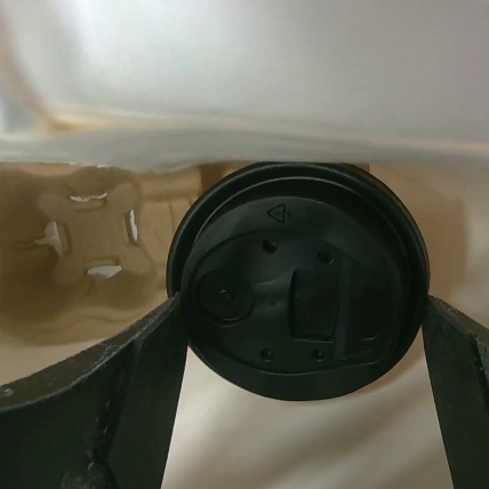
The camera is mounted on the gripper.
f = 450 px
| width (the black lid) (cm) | 8.7 |
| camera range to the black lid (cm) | 14.0 |
